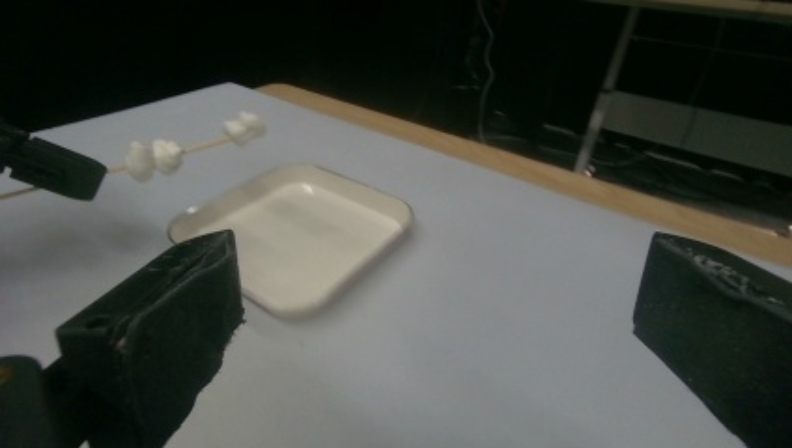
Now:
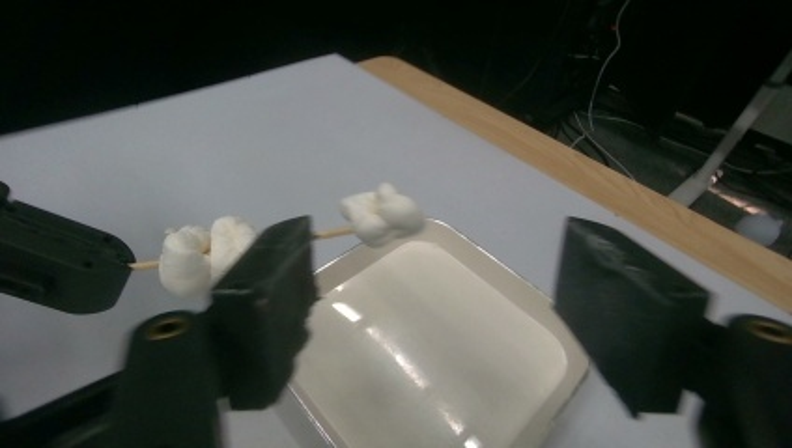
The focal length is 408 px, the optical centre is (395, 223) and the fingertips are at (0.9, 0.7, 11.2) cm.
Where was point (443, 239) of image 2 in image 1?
[314, 178]
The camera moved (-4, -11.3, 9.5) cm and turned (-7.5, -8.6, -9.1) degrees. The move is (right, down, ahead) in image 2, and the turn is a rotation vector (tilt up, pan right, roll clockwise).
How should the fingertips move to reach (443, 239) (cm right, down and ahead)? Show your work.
Same point in image 1: (314, 178)
Lens distortion: small
With the camera's turn undone = (314, 178) rotated by (7.5, 8.6, 9.1) degrees = (387, 117)
Shift in y = 117 - 239 = -122 px
Pixels from centre = 117 - 223 = -106 px
Depth = (focal length * move down - pixels from centre * move ahead) / shift = (408 * (-11.3) - (-106) * 9.5) / (-122) = (-4610.4 - (-1007)) / (-122) = -3603.4 / (-122) = 29.5 cm
Right of the camera = (x - centre x) * depth / focal length = (443 - 395) * 29.5 / 408 = 3.5 cm
Down from the camera = (y - centre y) * depth / focal length = (239 - 223) * 29.5 / 408 = 1.2 cm
Offset = (right, down, depth) - fingertips = (3.5, 1.2, 29.5) - (0.9, 0.7, 11.2) = (2.6, 0.5, 18.3) cm
Between the fingers? no
